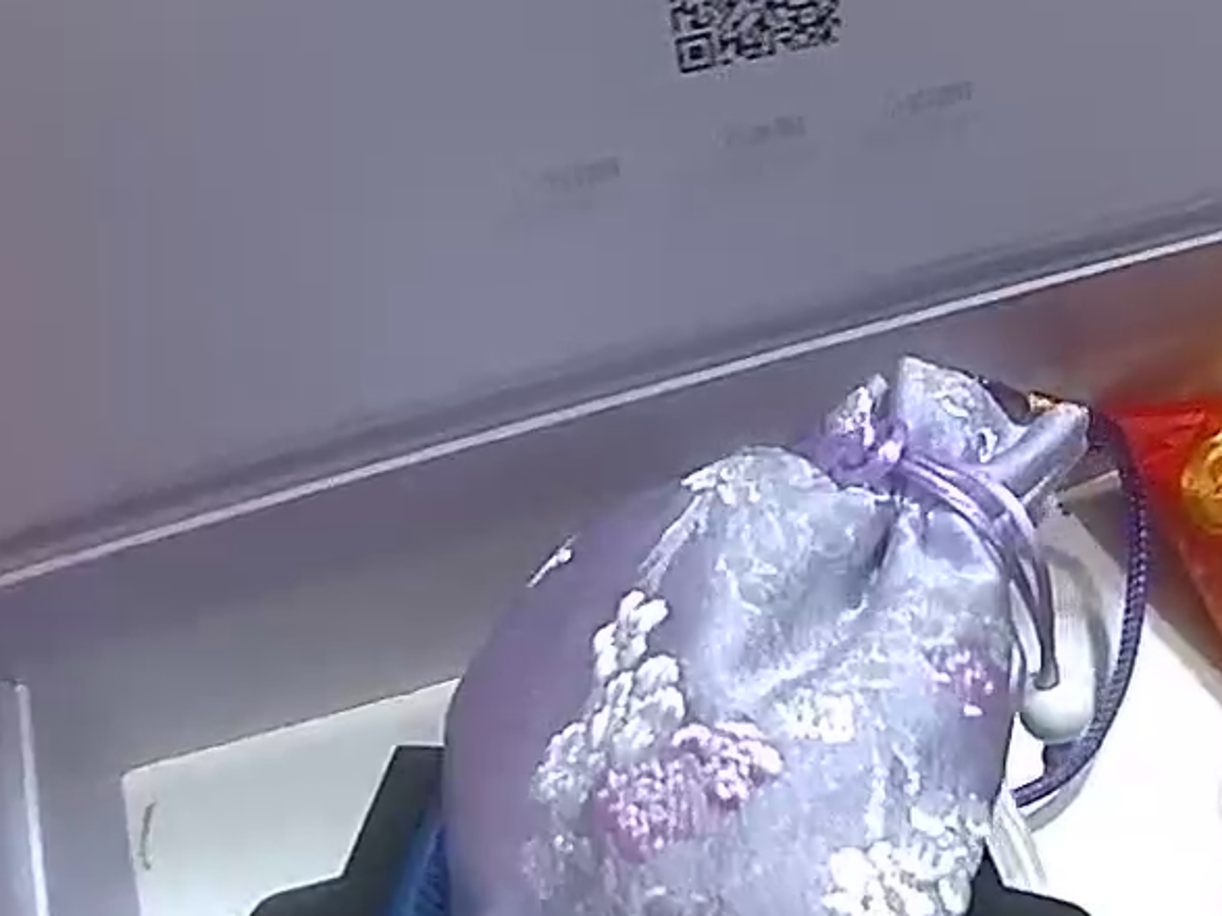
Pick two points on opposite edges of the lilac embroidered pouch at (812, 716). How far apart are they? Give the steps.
Real span ~ 4.1 cm
Edge pixels: (496, 624), (1002, 772)
Apparent span = sqrt((1002 - 496)**2 + (772 - 624)**2) = 527 px
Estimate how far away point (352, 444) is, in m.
0.139
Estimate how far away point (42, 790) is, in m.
0.143
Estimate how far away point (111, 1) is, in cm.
10.8
